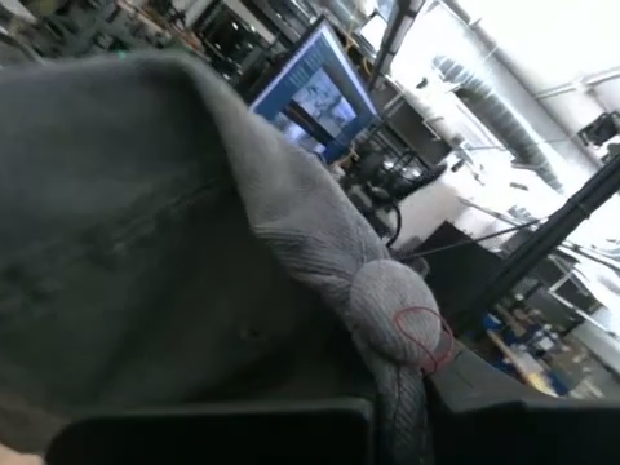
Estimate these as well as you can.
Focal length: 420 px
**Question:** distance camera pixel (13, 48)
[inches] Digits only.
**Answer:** 89.7

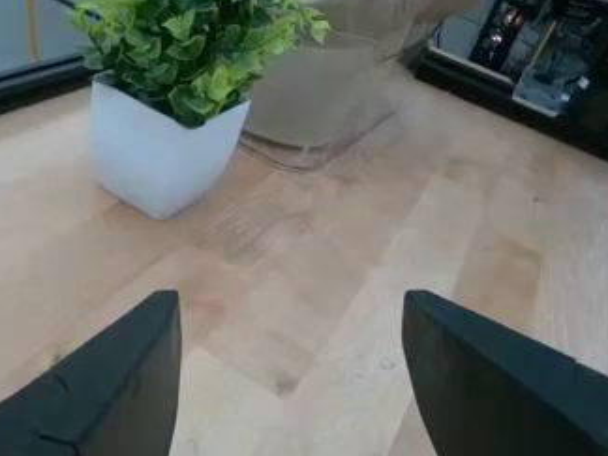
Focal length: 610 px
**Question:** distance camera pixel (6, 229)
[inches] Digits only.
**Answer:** 11.6

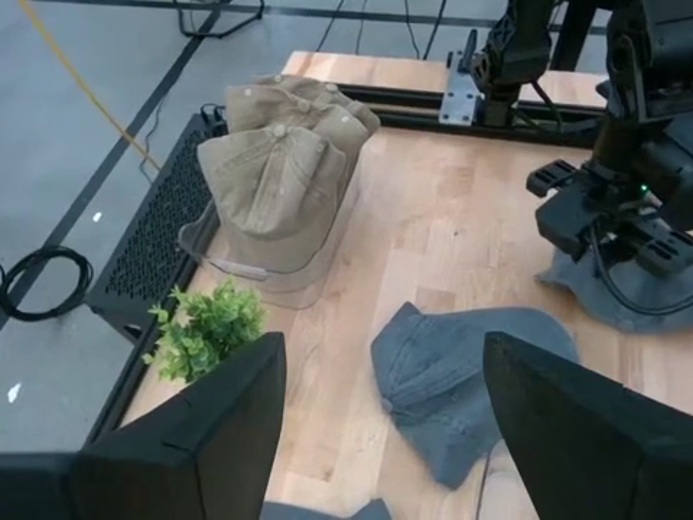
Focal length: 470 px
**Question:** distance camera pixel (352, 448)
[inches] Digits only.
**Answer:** 19.7

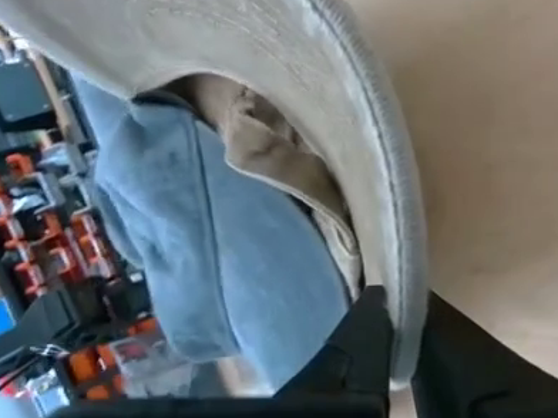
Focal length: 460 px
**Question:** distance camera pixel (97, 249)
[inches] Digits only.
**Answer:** 92.0

